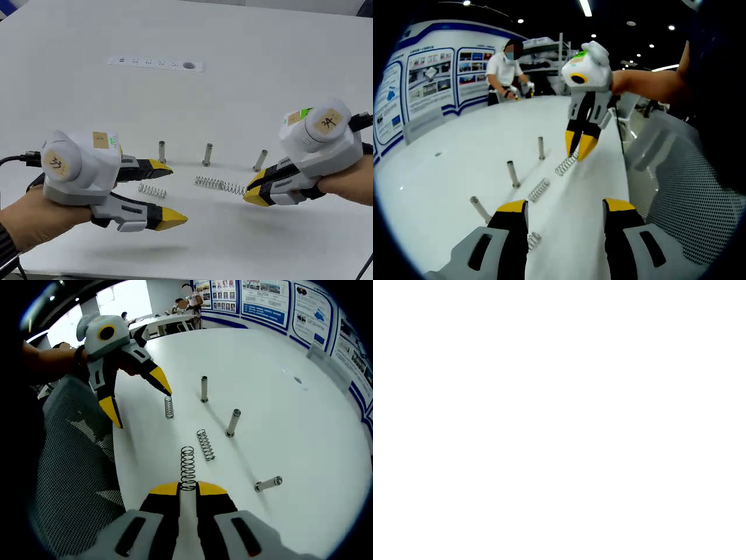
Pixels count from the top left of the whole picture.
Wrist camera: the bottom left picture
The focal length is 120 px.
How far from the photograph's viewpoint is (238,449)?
18.9 cm

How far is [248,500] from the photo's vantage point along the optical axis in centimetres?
14.0

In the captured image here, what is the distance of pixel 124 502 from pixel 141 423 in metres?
0.155

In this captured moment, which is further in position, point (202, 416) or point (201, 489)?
point (202, 416)

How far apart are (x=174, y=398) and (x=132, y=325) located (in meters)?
2.812

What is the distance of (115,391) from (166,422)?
0.219 m

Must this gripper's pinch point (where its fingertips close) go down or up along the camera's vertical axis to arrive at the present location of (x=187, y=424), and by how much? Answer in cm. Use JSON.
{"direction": "up", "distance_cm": 6.2}

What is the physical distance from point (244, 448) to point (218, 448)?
0.150 ft

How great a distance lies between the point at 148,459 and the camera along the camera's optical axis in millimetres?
193

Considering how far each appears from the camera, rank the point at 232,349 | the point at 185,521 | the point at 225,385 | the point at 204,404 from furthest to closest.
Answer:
the point at 232,349, the point at 225,385, the point at 204,404, the point at 185,521

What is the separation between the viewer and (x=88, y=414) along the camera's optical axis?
22.2 cm

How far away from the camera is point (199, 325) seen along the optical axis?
6.072ft

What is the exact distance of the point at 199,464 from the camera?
0.597 ft

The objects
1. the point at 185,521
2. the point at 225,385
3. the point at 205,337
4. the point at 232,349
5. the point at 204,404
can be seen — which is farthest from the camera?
the point at 205,337

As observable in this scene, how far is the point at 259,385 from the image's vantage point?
27.5cm

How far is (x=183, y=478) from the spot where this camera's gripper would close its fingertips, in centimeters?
5.1

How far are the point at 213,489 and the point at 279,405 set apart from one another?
266mm

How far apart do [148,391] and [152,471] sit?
19.8cm

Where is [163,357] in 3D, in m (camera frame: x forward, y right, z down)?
(0.405, -0.097, -0.248)

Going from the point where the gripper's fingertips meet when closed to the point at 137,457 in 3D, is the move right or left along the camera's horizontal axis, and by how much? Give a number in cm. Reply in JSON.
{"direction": "left", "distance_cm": 9.4}

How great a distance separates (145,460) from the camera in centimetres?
19.2

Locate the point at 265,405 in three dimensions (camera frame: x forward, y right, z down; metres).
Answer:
(0.236, 0.172, -0.042)

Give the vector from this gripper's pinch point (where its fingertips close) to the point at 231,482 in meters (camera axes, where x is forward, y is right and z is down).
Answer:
(0.036, 0.060, 0.024)

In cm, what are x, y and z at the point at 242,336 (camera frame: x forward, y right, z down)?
(55.9, 33.1, -54.1)

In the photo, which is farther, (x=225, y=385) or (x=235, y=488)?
(x=225, y=385)

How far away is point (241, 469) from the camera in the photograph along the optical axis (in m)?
0.169

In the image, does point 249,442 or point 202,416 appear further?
point 202,416
